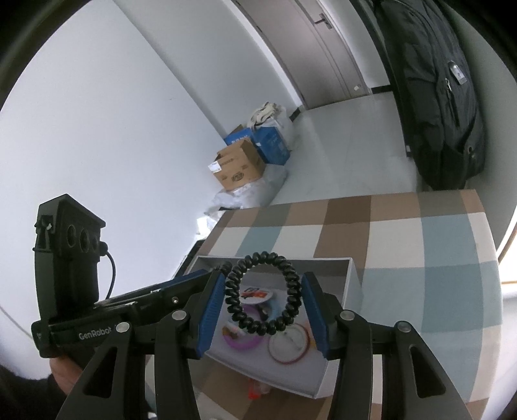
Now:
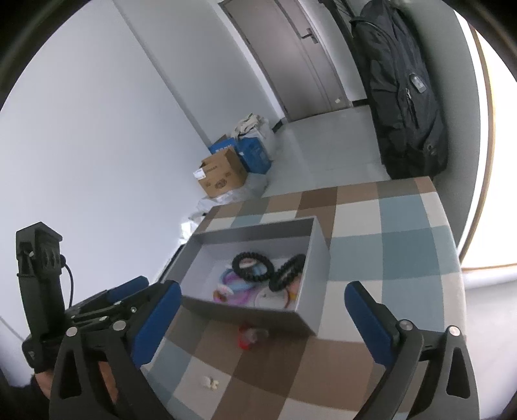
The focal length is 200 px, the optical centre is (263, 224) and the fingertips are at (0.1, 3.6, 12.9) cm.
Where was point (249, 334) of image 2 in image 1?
[261, 386]
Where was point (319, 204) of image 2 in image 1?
[349, 219]
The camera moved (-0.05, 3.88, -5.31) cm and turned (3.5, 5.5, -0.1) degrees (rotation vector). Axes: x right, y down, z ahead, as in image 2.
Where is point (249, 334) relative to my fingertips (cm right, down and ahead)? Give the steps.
Match in image 1: (261, 386)
Lens distortion: too large to triangulate
Estimated depth ≈ 17.4 cm
Right of the camera ≈ -1.4 cm
Down from the camera ≈ 10.7 cm
From the fingertips = (right, down, depth) - fingertips = (-1.4, 10.7, 17.4) - (0.1, 3.6, 12.9) = (-1.5, 7.1, 4.5) cm
Between the fingers? no
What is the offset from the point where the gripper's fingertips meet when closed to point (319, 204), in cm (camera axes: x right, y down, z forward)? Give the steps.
Match in image 1: (349, 219)
Lens distortion: small
Without the rotation = (349, 219) rotated by (-3.5, -5.5, 0.1) degrees = (327, 231)
Parallax in y = 231 - 204 = 27 px
Pixels from centre = 231 - 224 = 7 px
Depth = (focal length * move down - pixels from centre * move ahead) / parallax = (200 * 3.88 - 7 * (-5.31)) / 27 = (776 - (-37.17)) / 27 = 813.17 / 27 = 30.1 cm
Right of the camera ≈ 8.6 cm
Down from the camera ≈ -3.1 cm
From the fingertips = (right, down, depth) - fingertips = (8.6, -3.1, 30.1) - (0.1, 3.6, 12.9) = (8.5, -6.7, 17.2) cm
Between the fingers? no
